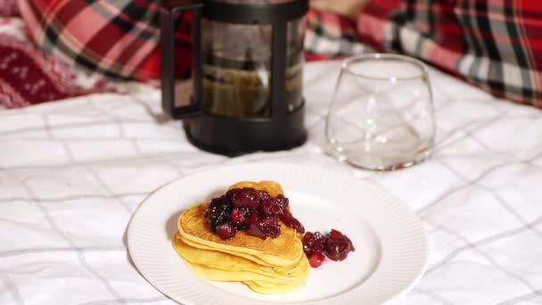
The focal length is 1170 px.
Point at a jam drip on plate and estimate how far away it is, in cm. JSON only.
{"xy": [326, 247], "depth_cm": 89.2}
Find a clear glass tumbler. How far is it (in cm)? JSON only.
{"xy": [381, 112], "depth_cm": 113.0}
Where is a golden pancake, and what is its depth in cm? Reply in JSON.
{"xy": [243, 251], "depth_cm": 84.5}
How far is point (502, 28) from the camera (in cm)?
116.5
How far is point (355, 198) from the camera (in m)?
0.974
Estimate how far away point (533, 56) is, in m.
1.150
